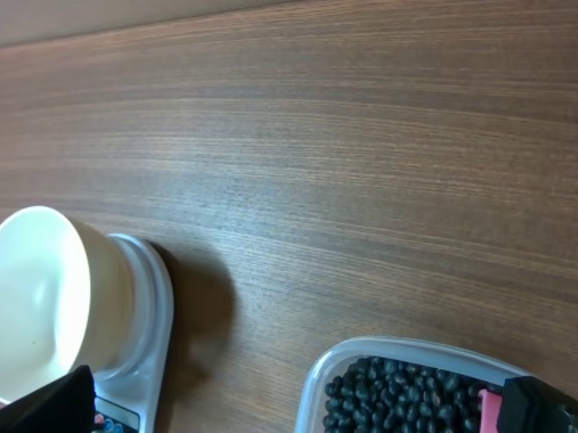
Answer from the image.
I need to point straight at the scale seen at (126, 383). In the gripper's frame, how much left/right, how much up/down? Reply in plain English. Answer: The alignment correction needed for the scale seen at (126, 383) in the end effector's frame is 0.168m left and 0.220m down.
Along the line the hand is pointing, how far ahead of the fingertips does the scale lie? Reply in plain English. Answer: The fingertips would draw even with the scale after a forward move of 0.236m.
